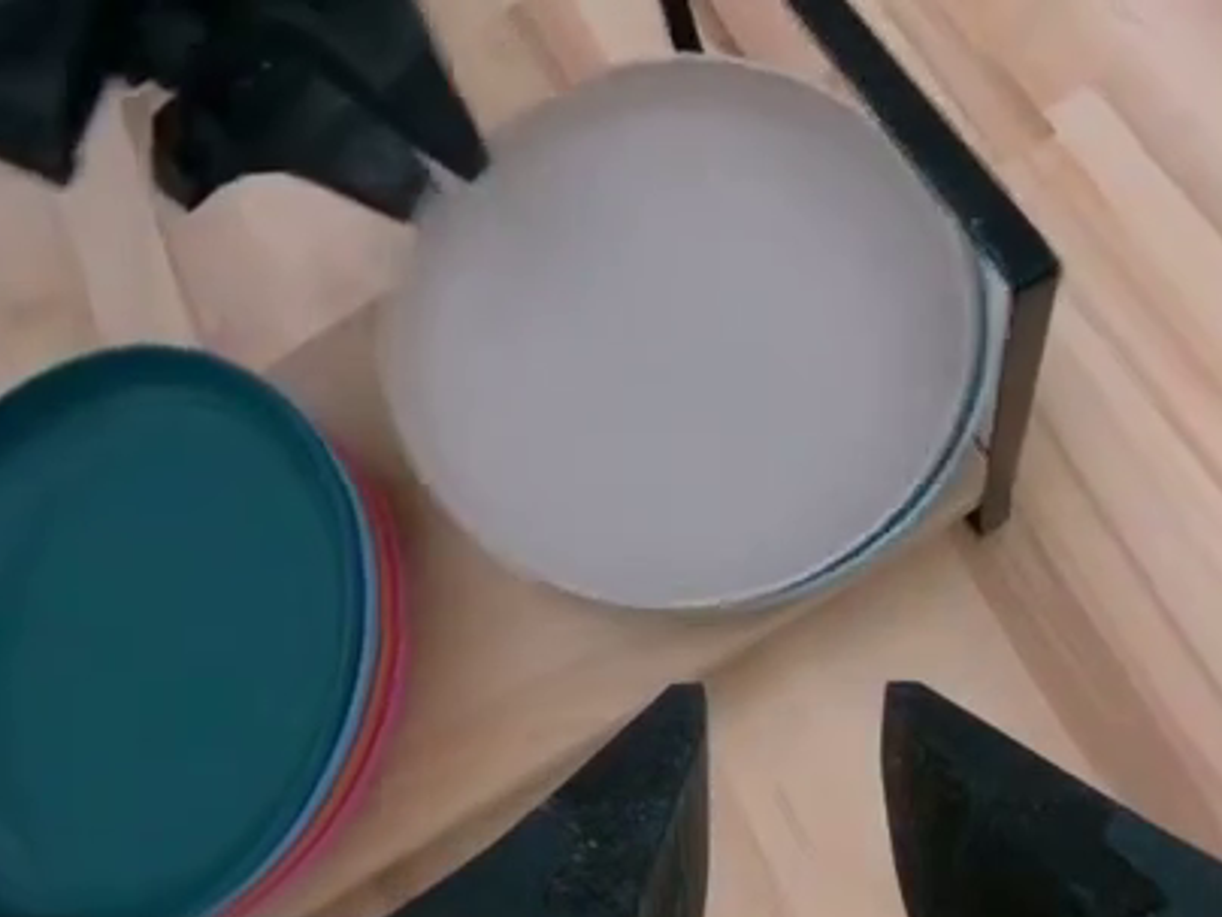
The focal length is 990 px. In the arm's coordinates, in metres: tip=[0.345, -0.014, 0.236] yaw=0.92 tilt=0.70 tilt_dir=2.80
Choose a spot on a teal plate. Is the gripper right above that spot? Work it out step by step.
Teal plate: at (110, 637)
Where the gripper would land: (920, 812)
Offset right in the image ≈ -0.271 m
Offset up in the image ≈ 0.059 m
Image right, in the arm's axes = (cos(yaw), sin(yaw)) = (cos(0.92), sin(0.92)) = (0.606, 0.796)
Image up, in the arm's axes = (-sin(yaw), cos(yaw)) = (-0.796, 0.606)
Move = offset right × image right + offset up × image up = -0.271 × (0.606, 0.796) + 0.059 × (-0.796, 0.606) = (-0.211, -0.180) m
Goal = tip + move = (0.345, -0.014) + (-0.211, -0.180) = (0.134, -0.194) m
Length of the move = √((-0.211)² + (-0.180)²) = 0.277 m
Lined up (within 0.02 m)? 0.277 ≥ 0.02, so no
